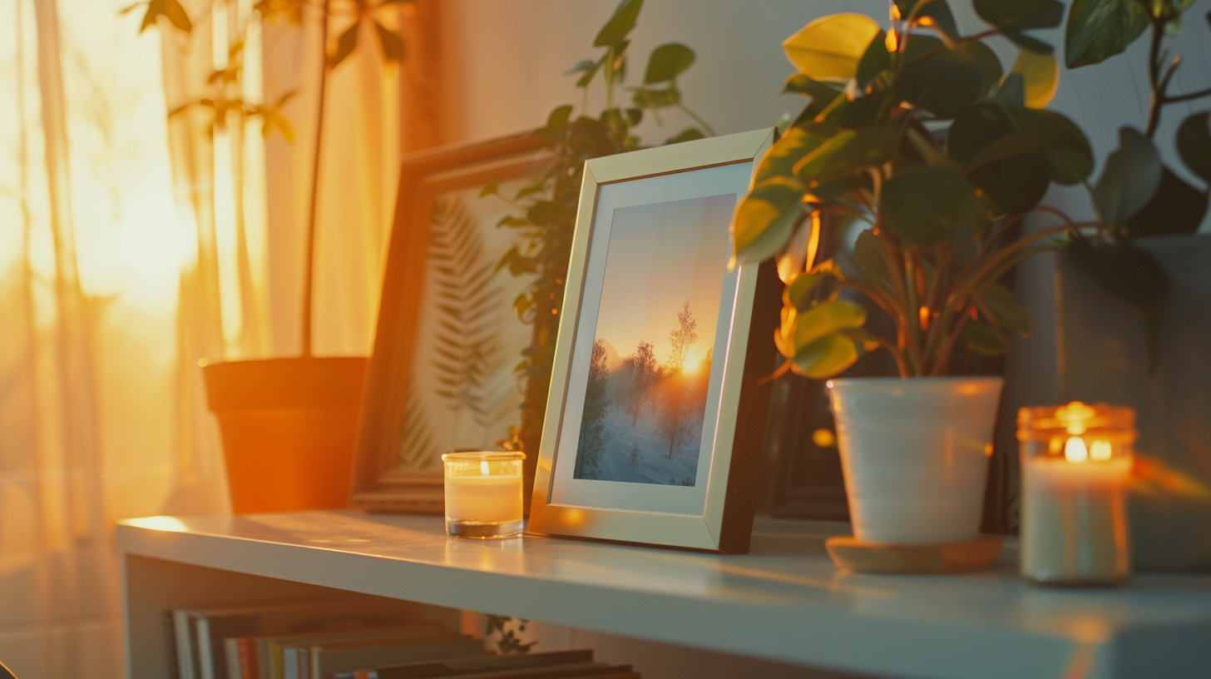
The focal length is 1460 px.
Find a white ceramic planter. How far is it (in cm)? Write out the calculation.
Location: (916, 455)
Endpoints: (913, 543), (916, 379)
Span in the image = √((916 - 913)² + (543 - 379)²) = 164 px
True span ≈ 9.6 cm
Depth = focal length × true span / span in the image = 1460 × 9.6 / 164 = 85.5 cm
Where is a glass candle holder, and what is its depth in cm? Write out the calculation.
Location: (1075, 493)
Endpoints: (1073, 583), (1075, 402)
Span in the image = √((1075 - 1073)² + (583 - 402)²) = 181 px
True span ≈ 9.8 cm
Depth = focal length × true span / span in the image = 1460 × 9.8 / 181 = 79.0 cm
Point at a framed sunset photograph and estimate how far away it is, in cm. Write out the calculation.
Location: (660, 355)
Endpoints: (642, 541), (682, 145)
Span in the image = √((682 - 642)² + (541 - 145)²) = 398 px
True span ≈ 29.4 cm
Depth = focal length × true span / span in the image = 1460 × 29.4 / 398 = 107.8 cm
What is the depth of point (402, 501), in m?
1.362
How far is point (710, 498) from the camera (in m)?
0.988
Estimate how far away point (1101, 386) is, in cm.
84.8
